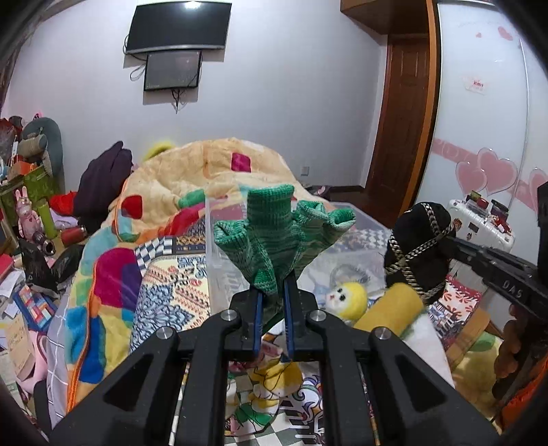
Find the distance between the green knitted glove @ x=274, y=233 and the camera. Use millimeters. 96 millimeters
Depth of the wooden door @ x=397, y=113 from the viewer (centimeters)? 168.2 centimeters
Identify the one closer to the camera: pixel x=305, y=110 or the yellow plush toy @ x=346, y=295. the yellow plush toy @ x=346, y=295
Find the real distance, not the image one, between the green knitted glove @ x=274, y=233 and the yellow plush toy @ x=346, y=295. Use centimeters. 10.7 centimeters
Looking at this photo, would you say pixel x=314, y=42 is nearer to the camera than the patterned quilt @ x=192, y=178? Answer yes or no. no
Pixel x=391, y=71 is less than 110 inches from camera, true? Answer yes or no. yes
